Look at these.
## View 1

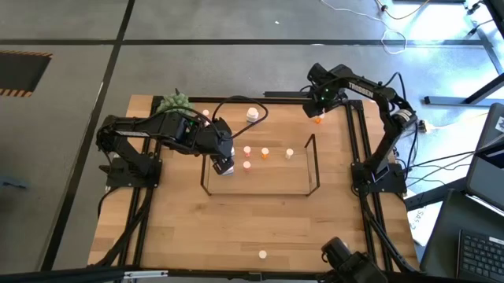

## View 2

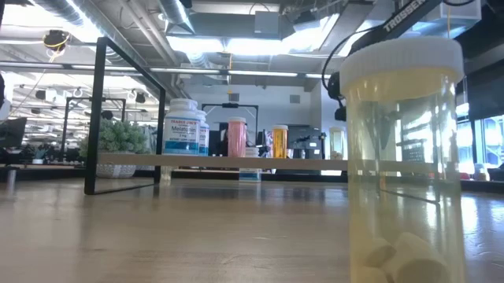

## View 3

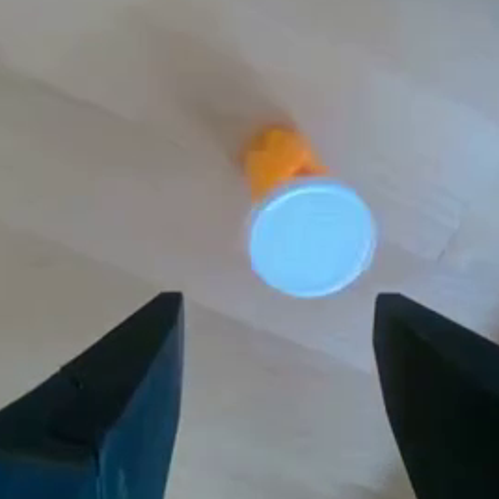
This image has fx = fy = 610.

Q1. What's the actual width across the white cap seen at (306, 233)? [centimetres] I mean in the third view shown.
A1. 3 cm

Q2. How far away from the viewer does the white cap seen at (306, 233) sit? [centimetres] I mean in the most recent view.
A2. 13 cm

